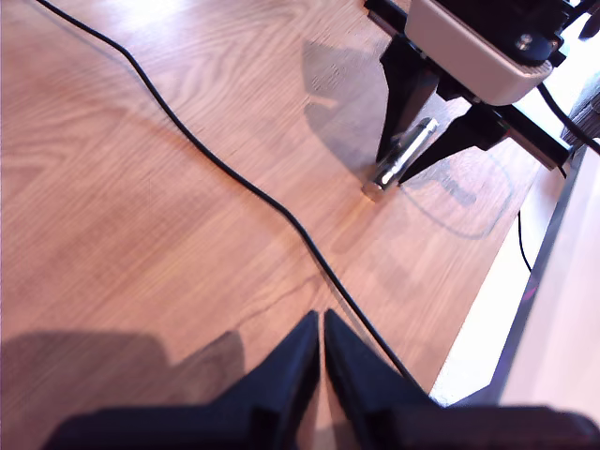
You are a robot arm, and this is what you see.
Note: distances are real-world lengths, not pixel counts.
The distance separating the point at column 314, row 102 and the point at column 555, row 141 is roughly 7.5 inches.
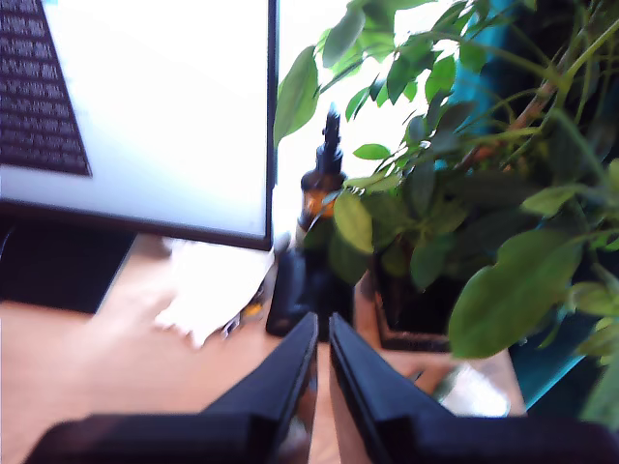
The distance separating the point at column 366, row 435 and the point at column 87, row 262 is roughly 20.6 inches.
